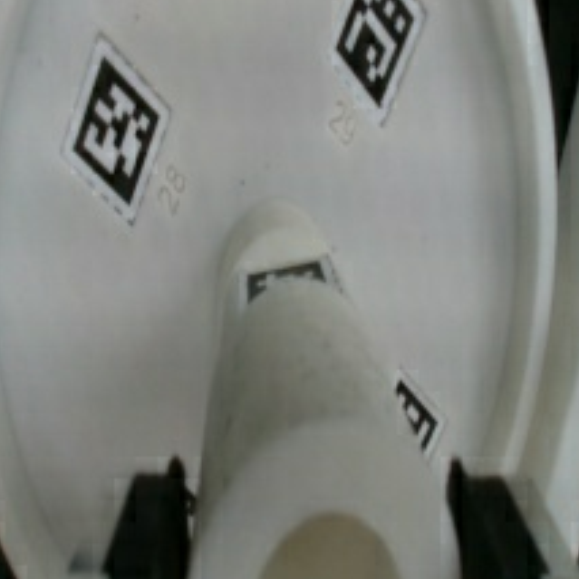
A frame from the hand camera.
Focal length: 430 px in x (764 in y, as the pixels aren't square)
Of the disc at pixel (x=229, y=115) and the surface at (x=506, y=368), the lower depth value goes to the disc at pixel (x=229, y=115).
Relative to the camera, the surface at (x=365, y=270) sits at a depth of 15.8cm.
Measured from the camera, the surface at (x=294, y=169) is 14.9cm away.
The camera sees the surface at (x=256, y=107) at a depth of 14.3cm.
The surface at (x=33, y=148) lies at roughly 13.6cm from the camera.
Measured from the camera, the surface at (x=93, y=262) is 14.4cm away.
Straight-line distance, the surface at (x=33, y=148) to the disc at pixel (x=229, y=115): 6.1cm.
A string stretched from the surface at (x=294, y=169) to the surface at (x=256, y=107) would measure 1.8cm.
